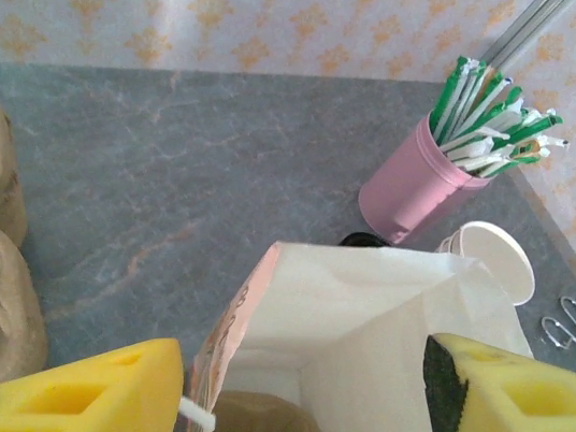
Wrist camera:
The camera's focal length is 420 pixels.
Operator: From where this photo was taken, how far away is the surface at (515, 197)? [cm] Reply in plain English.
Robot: The surface at (515, 197) appears at a camera distance of 72.3 centimeters.
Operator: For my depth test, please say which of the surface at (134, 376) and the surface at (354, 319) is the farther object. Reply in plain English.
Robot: Of the surface at (134, 376) and the surface at (354, 319), the one sitting further away is the surface at (354, 319).
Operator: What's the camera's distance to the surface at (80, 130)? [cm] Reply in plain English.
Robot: Looking through the camera, the surface at (80, 130) is about 47.7 centimeters away.
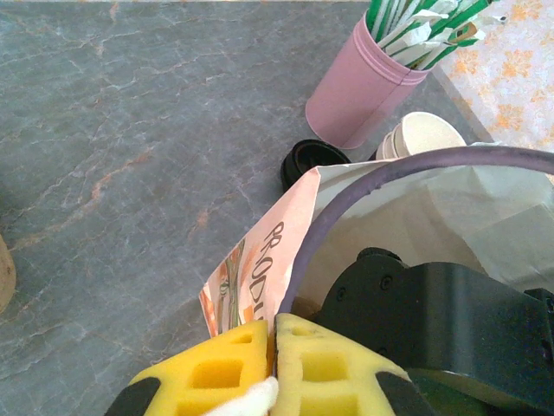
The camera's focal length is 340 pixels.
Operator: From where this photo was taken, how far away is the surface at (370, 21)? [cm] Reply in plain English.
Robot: The surface at (370, 21) appears at a camera distance of 39.6 centimeters.
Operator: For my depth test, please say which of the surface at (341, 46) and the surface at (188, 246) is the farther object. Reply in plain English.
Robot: Of the surface at (341, 46) and the surface at (188, 246), the one sitting further away is the surface at (341, 46).
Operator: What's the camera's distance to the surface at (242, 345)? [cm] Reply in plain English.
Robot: Looking through the camera, the surface at (242, 345) is about 7.3 centimeters away.
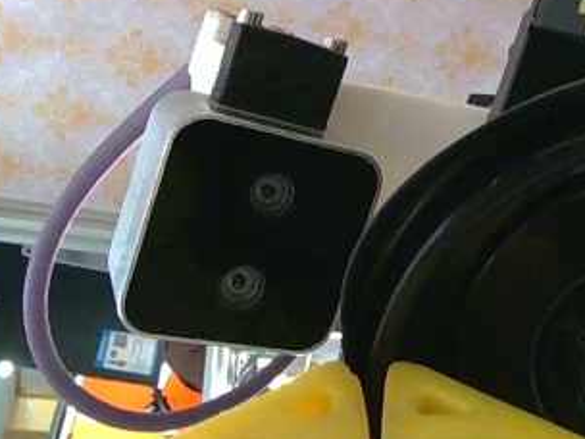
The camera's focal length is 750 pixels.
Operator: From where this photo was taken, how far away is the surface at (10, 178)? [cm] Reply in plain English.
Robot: The surface at (10, 178) appears at a camera distance of 78.1 centimeters.
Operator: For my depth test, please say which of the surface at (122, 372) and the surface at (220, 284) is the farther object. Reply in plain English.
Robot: Of the surface at (122, 372) and the surface at (220, 284), the one sitting further away is the surface at (122, 372).
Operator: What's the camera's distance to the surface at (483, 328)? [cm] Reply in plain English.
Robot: Looking through the camera, the surface at (483, 328) is about 9.9 centimeters away.
